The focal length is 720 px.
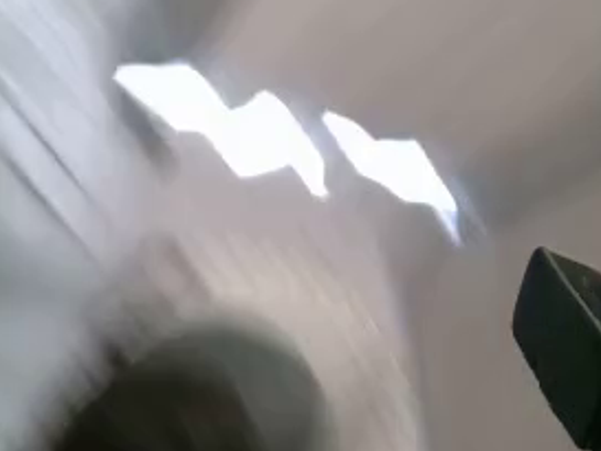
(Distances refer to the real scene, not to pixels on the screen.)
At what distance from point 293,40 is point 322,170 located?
31.4 centimetres

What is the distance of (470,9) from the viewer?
1.415 meters

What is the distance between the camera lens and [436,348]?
1470mm

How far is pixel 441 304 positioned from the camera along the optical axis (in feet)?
4.908

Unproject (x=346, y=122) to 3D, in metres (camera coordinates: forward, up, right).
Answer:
(1.700, 0.239, 0.102)

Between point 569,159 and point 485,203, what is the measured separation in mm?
181

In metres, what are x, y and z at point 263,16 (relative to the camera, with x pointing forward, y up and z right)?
(1.405, 0.401, -0.075)

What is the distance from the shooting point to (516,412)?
4.257 feet

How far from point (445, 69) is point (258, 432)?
34.77 inches

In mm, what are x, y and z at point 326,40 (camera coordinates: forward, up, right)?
(1468, 367, 48)

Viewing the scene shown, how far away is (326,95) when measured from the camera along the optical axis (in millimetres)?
1621

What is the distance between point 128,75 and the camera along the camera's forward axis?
1460mm

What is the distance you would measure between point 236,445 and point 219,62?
2.672 ft

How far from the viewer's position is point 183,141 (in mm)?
1470

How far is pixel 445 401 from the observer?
1.421 meters

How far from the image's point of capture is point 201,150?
1489 millimetres
